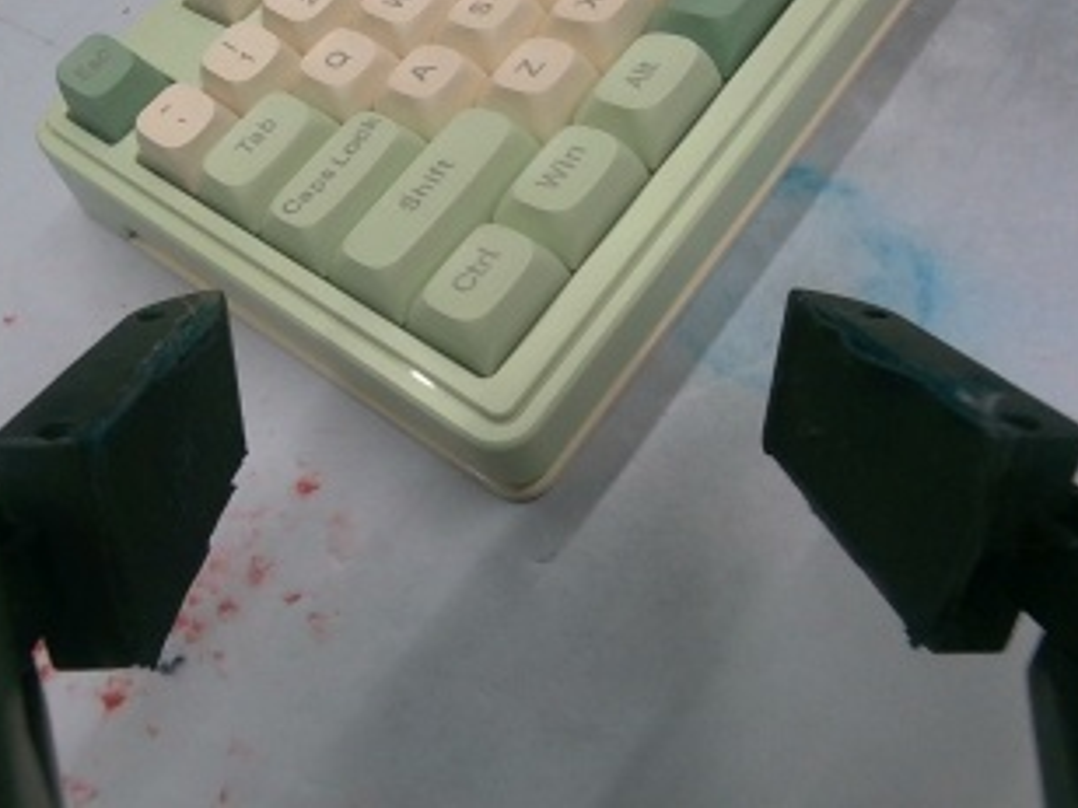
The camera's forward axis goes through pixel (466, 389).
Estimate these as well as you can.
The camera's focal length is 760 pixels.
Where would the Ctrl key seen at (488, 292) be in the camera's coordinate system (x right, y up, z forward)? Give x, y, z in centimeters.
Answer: [0.3, 1.5, 11.8]
